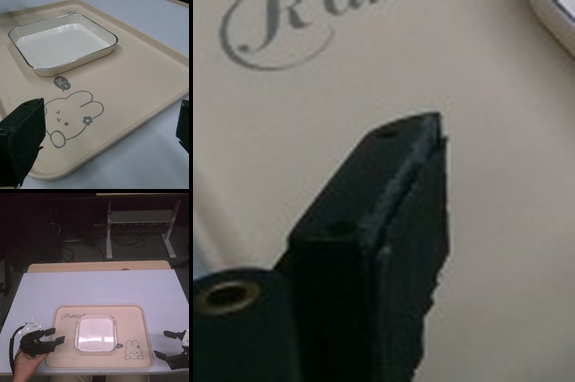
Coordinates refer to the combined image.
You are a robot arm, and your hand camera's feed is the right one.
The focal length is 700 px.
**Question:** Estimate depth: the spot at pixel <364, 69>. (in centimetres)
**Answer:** 20.2 centimetres

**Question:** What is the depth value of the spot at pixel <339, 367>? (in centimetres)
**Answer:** 7.7 centimetres

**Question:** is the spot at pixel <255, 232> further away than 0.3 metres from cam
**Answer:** no

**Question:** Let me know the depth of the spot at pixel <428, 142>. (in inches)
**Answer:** 3.7 inches

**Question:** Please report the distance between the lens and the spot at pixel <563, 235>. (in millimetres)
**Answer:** 174 millimetres

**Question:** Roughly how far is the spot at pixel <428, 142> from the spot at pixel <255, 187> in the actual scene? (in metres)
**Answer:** 0.094 metres

